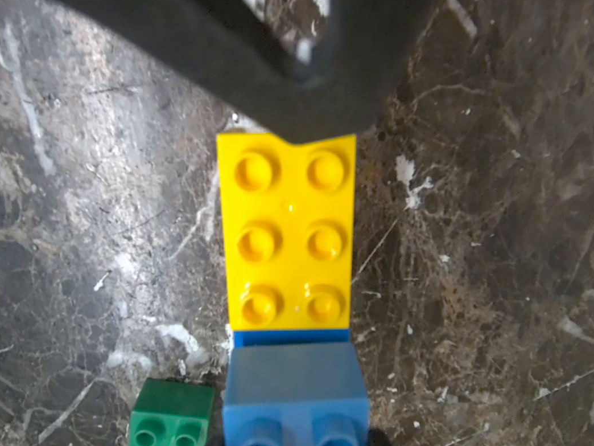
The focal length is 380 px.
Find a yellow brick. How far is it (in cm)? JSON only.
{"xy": [288, 186], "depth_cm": 9.0}
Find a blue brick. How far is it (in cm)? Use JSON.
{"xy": [246, 338], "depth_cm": 10.2}
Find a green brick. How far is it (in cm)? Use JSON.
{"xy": [170, 416], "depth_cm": 15.8}
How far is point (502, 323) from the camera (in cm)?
17.5
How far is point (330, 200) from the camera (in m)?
0.091
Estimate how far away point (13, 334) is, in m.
0.163
